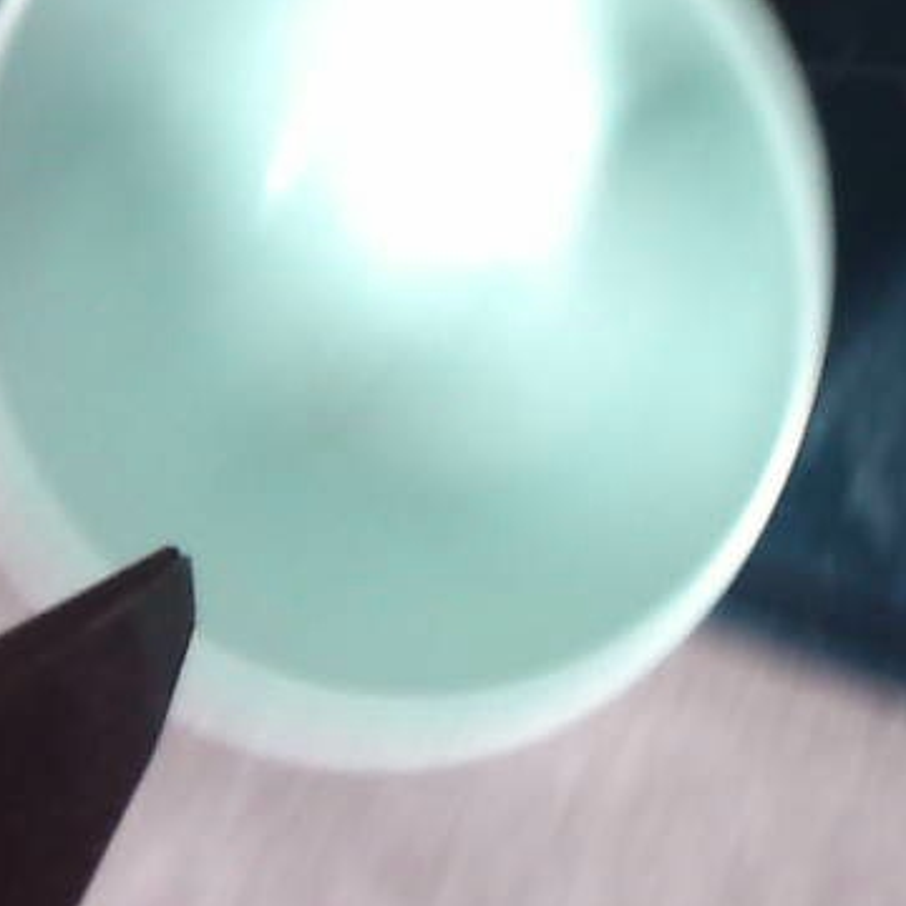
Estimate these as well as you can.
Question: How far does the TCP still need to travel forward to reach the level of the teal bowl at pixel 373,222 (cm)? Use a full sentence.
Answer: To be level with the teal bowl at pixel 373,222, the gripper must still advance 8.4 cm.

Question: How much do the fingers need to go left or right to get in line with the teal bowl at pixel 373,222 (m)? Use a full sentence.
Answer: The left/right displacement of the teal bowl at pixel 373,222 relative to the tool tip is 0.041 m left.

